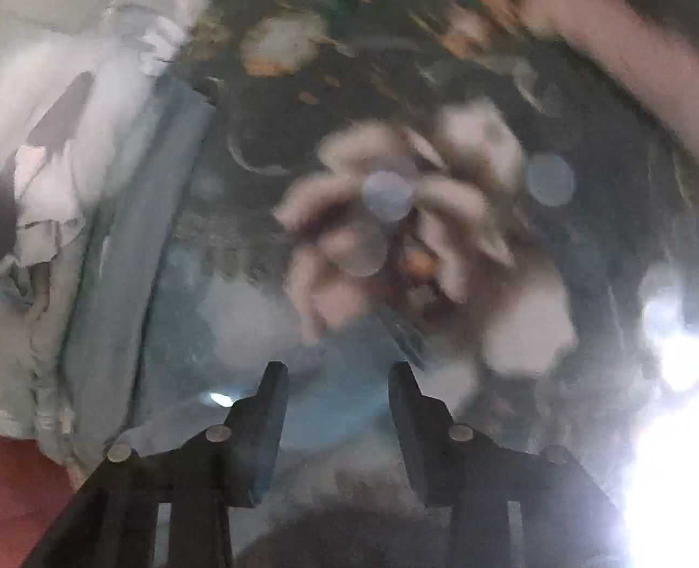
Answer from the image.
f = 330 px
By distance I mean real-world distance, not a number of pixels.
* **straight-line distance point 222,306 to point 228,78:** 19.3 cm
* **nearest to cam (point 115,133|point 119,435):** point 115,133
* **point 228,78 distance to camera:** 23.0 cm
